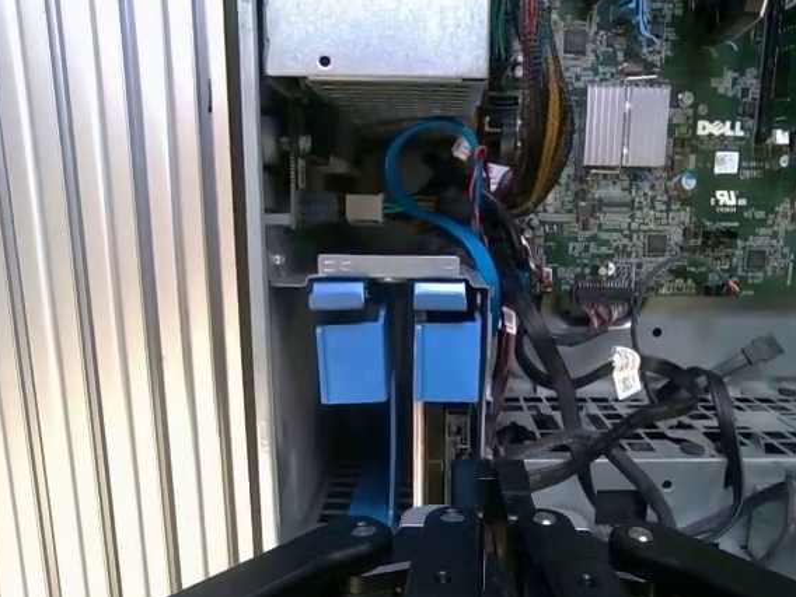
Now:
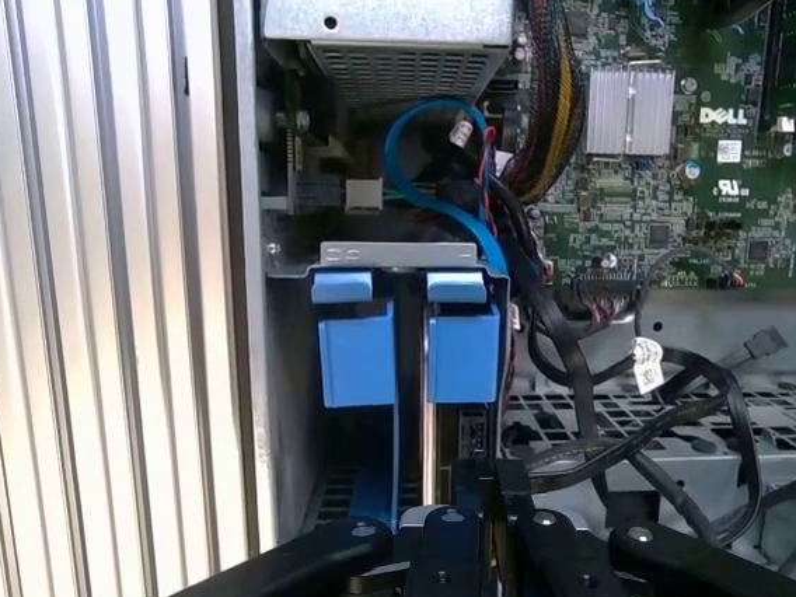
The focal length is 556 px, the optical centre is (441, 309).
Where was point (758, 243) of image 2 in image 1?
[756, 251]
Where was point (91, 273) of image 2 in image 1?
[122, 278]
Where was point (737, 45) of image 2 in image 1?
[732, 60]
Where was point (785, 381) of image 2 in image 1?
[785, 387]
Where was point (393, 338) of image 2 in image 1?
[384, 342]
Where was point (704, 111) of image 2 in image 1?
[701, 124]
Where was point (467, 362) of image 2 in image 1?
[451, 364]
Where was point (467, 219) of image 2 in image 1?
[460, 231]
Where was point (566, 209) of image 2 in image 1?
[566, 219]
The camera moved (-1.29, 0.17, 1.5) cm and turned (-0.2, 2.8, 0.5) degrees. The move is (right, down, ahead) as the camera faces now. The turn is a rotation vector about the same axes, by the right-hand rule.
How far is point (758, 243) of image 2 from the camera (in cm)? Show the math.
In image 1: (756, 251)
Lens distortion: small
Without the rotation = (756, 251) rotated by (0.2, -2.8, -0.5) degrees = (721, 248)
Parallax in x = 721 - 758 = -37 px
Pixels from centre = 721 - 441 = 280 px
Depth = (focal length × move right - pixels from centre × move ahead) / parallax = (556 × (-1.29) - 280 × 1.5) / (-37) = (-717.24 - 420) / (-37) = -1137.24 / (-37) = 30.7 cm
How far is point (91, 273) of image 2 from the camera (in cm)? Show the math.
In image 1: (122, 278)
Lens distortion: small
Without the rotation = (122, 278) rotated by (0.2, -2.8, -0.5) degrees = (84, 278)
Parallax in x = 84 - 91 = -7 px, too small to triangulate
Depth by eye ≈ 30.6 cm
